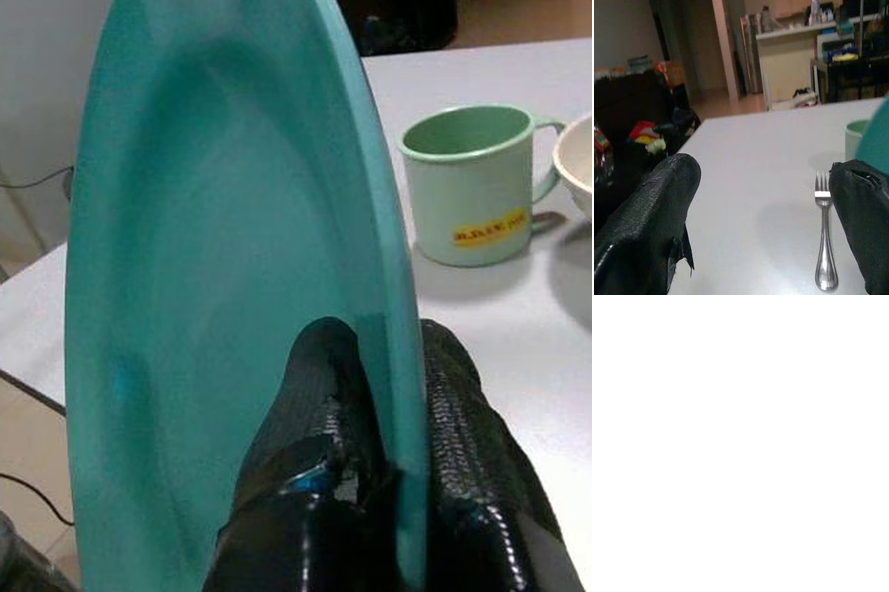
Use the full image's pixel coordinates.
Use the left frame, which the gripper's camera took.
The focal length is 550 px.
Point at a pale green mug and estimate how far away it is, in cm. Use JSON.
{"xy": [476, 180], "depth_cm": 34.2}
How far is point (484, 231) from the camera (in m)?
0.362
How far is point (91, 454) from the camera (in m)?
0.206
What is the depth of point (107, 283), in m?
0.199
